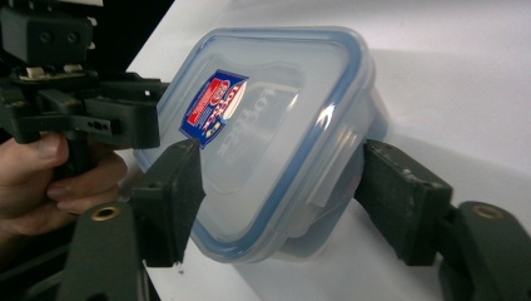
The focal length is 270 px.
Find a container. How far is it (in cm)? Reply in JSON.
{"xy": [266, 97], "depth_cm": 12.0}
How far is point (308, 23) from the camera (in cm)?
19.6
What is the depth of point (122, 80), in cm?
21.3
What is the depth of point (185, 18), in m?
0.390
